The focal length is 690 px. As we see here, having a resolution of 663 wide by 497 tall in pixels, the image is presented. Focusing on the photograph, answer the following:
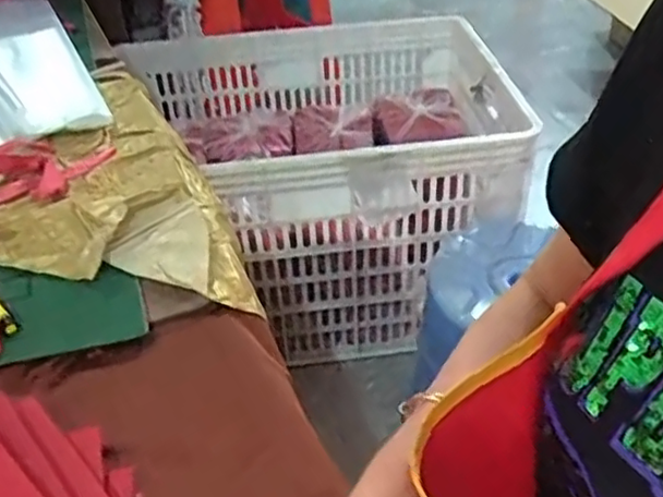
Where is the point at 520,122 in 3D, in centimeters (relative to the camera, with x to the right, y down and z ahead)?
(32.3, -21.5, 117.6)

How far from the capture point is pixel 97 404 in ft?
1.498

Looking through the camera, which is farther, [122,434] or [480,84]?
[480,84]

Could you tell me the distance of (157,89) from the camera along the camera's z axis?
4.563 feet

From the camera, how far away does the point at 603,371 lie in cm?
23.9

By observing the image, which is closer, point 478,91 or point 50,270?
point 50,270

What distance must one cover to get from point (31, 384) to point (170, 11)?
1309mm

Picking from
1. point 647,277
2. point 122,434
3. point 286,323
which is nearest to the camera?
point 647,277

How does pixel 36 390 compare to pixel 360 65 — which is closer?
pixel 36 390

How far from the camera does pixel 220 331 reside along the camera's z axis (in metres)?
0.532

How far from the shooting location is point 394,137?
1.286 meters

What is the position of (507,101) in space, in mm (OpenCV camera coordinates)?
(301, -251, 1178)

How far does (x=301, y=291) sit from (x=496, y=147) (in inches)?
14.76

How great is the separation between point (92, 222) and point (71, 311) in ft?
0.328

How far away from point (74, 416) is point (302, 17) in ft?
6.369

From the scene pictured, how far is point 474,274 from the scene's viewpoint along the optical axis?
997 millimetres

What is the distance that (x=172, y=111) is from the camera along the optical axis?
141.9cm

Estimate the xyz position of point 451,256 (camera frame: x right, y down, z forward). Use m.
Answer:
(0.174, 0.012, 0.998)

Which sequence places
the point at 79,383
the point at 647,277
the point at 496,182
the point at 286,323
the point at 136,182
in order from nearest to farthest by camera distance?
the point at 647,277
the point at 79,383
the point at 136,182
the point at 496,182
the point at 286,323

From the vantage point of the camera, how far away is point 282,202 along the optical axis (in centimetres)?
98.7

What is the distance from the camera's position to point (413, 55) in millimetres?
1415

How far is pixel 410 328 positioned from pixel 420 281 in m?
0.106

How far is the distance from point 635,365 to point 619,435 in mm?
23
